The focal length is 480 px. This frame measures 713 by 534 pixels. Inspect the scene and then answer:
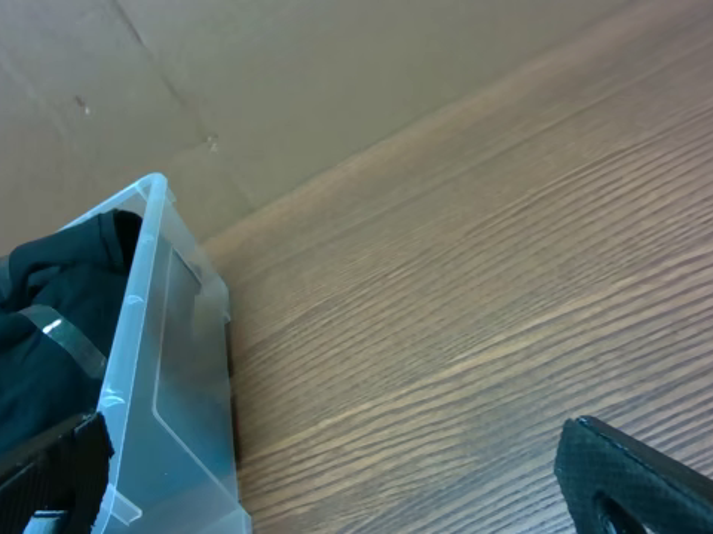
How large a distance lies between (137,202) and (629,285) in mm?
409

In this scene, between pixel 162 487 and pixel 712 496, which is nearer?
pixel 712 496

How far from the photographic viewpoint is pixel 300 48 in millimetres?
548

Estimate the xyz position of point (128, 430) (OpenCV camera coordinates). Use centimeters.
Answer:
(-9.4, 6.8, 19.4)

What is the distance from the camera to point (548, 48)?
0.593 meters

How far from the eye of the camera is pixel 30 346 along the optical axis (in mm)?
269

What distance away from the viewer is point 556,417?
253mm

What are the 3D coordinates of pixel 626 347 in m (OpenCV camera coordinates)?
(0.144, 0.043, 0.265)

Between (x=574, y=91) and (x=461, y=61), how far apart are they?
15.3 centimetres

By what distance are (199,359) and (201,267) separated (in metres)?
0.131

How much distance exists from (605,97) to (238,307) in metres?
0.401

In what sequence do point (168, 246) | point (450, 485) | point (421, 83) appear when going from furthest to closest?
point (421, 83) > point (168, 246) > point (450, 485)

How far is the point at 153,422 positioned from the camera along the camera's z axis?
221mm

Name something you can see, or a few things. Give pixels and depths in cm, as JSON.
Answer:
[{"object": "brown cardboard wall", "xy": [233, 74], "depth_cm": 54.9}]

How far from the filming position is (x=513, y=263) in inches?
13.75

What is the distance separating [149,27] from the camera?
51.0 centimetres

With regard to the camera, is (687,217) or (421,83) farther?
(421,83)

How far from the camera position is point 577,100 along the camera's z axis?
475mm
